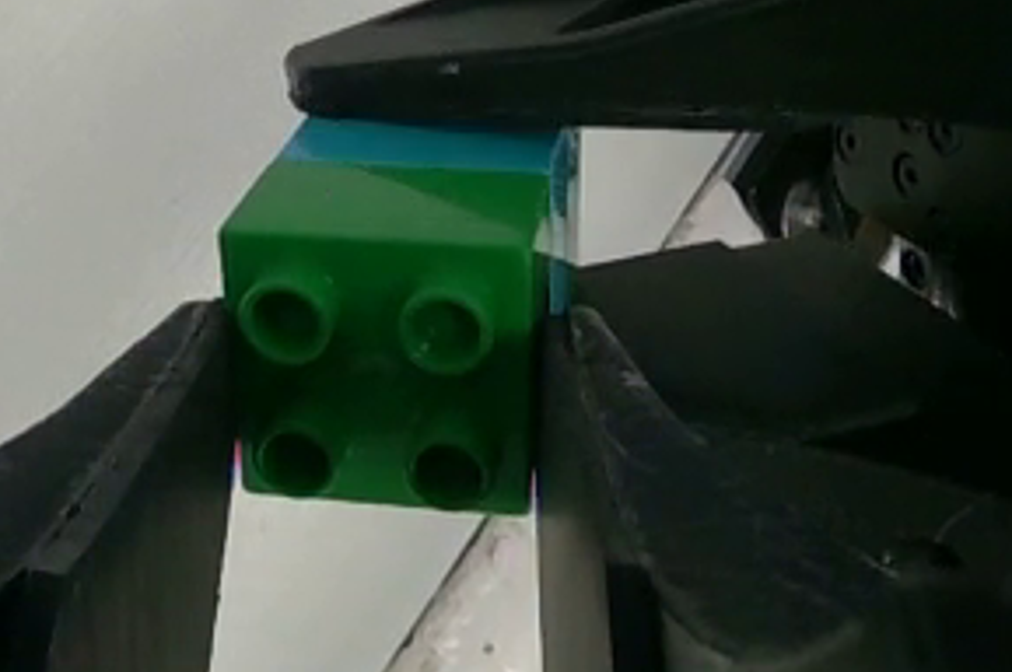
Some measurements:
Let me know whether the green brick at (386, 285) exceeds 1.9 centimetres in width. Yes
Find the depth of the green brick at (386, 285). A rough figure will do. ~14 centimetres
